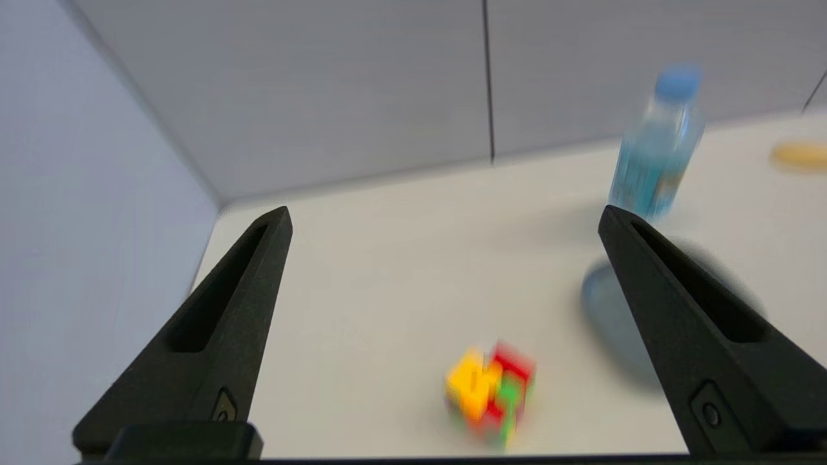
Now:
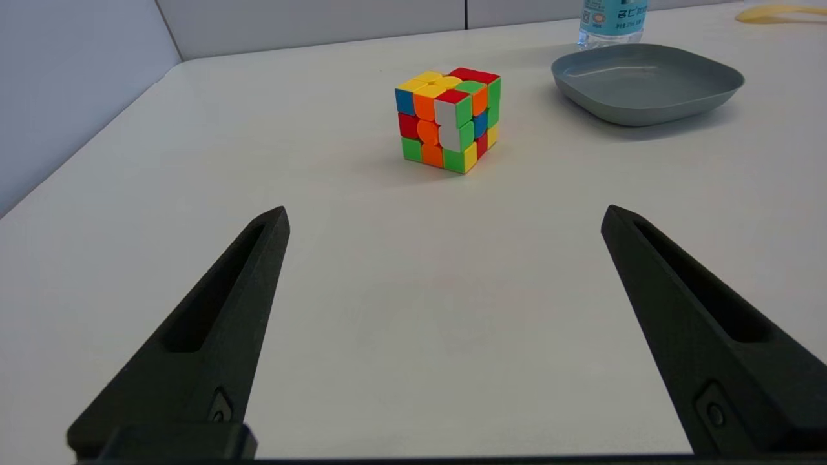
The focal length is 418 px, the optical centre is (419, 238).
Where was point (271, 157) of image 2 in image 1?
[334, 398]
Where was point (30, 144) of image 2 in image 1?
hidden
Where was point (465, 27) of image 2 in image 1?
[491, 156]
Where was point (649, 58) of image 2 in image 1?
hidden
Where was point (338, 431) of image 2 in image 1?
out of view
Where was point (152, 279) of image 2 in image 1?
out of view
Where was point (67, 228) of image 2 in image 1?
out of view
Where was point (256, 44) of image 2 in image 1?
[291, 192]
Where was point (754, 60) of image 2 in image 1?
[783, 246]
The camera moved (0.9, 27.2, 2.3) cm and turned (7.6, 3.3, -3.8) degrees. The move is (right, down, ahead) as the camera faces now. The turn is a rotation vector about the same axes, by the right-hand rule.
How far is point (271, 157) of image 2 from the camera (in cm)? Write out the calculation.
In image 1: (334, 398)
Lens distortion: small
Corrected for the turn = (334, 398) rotated by (-7.6, -3.3, 3.8) degrees = (289, 461)
Disparity in y = 461 - 157 = 304 px
Pixels from centre = 461 - 238 = 223 px
Depth = (focal length × move down - pixels from centre × move ahead) / disparity = (418 × 27.2 - 223 × 2.3) / 304 = (11369.6 - 512.9) / 304 = 10856.7 / 304 = 35.7 cm
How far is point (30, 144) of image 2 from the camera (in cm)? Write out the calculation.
In image 1: hidden, so can't triangulate
Depth ≈ 36.0 cm
